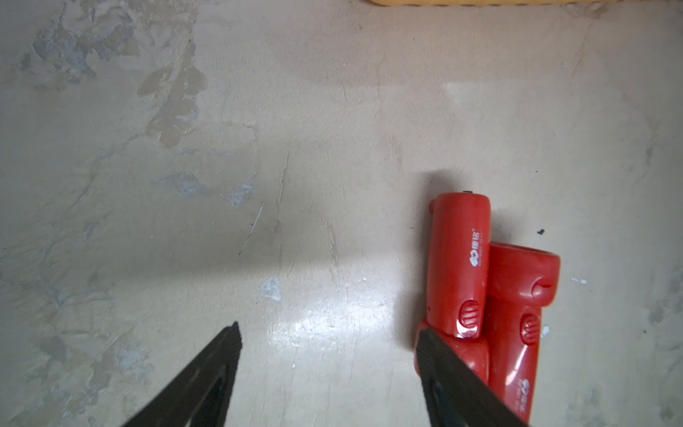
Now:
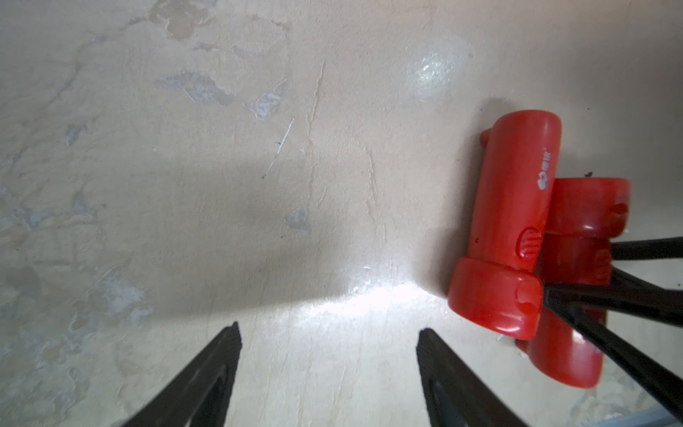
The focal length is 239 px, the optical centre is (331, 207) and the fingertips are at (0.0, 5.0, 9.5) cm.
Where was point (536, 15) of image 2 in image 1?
[479, 92]
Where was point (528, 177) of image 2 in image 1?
[461, 256]
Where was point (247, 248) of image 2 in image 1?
[227, 314]
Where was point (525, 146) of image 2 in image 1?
[459, 226]
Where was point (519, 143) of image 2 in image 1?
[453, 223]
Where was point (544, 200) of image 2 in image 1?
[479, 274]
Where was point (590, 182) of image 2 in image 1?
[524, 254]
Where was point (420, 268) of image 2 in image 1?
[381, 326]
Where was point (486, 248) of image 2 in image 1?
[436, 316]
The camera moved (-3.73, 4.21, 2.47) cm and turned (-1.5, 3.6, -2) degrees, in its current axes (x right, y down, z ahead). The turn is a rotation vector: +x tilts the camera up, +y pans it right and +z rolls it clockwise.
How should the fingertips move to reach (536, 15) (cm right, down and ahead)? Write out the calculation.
Same point in image 1: (479, 92)
Lens distortion: small
With the camera's turn undone = (479, 92) rotated by (1.5, -3.6, 2) degrees = (465, 93)
Parallax in y = 93 - 15 = 78 px
Pixels from centre = 93 - 207 = -114 px
Depth = (focal length * move down - pixels from centre * move ahead) / parallax = (239 * 4.21 - (-114) * 2.47) / 78 = (1006.19 - (-281.58)) / 78 = 1287.77 / 78 = 16.5 cm
Right of the camera ≈ 14.2 cm
Down from the camera ≈ -12.5 cm
From the fingertips = (right, down, depth) - fingertips = (14.2, -12.5, 16.5) - (0.0, 5.0, 9.5) = (14.2, -17.5, 7.0) cm
Between the fingers? no
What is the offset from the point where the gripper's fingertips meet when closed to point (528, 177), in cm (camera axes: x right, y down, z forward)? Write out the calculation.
Same point in image 1: (461, 256)
Lens distortion: small
With the camera's turn undone = (461, 256) rotated by (1.5, -3.6, 2) degrees = (440, 252)
Parallax in x = 440 - 528 = -88 px
Pixels from centre = 440 - 331 = 109 px
Depth = (focal length * move right - pixels from centre * move ahead) / parallax = (239 * (-3.73) - 109 * 2.47) / (-88) = (-891.47 - 269.23) / (-88) = -1160.7 / (-88) = 13.2 cm
Right of the camera ≈ 10.9 cm
Down from the camera ≈ -1.5 cm
From the fingertips = (right, down, depth) - fingertips = (10.9, -1.5, 13.2) - (0.0, 5.0, 9.5) = (10.9, -6.5, 3.7) cm
Between the fingers? no
